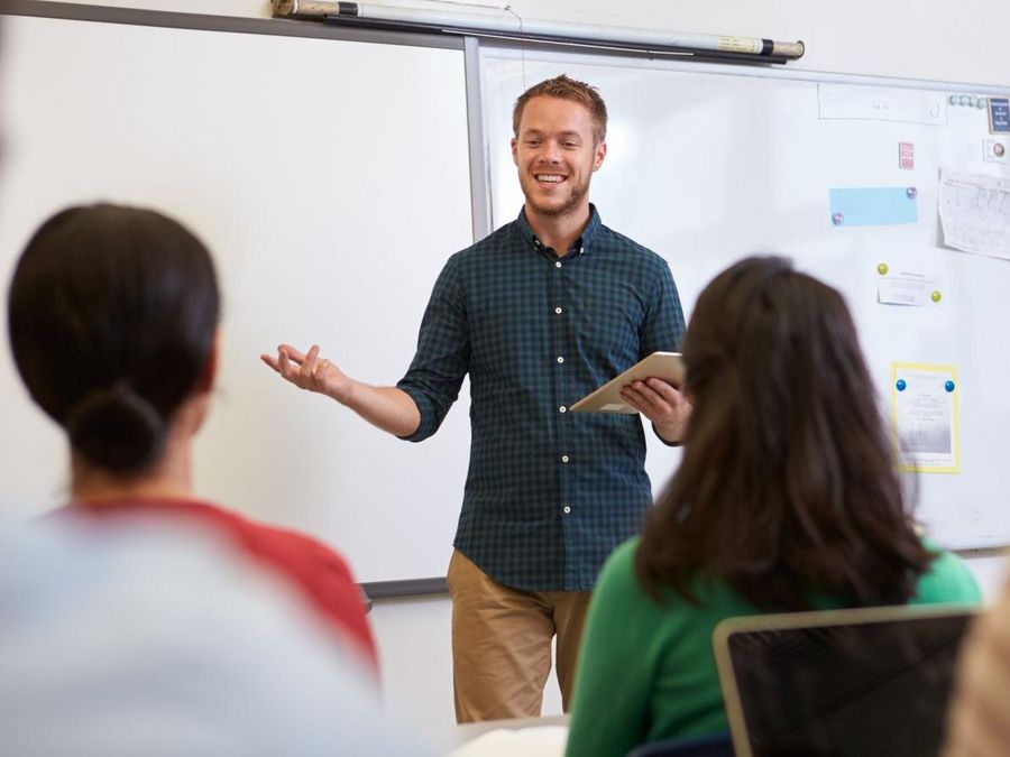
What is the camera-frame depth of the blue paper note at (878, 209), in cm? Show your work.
Edge pixels: (829, 207), (917, 207)
Actual span across the view: about 26.9 cm
Apparent span = 917 - 829 = 88 px
Focal length: about 1220 px
Depth = focal length * actual span / apparent span = 1220 * 26.9 / 88 = 372.9 cm
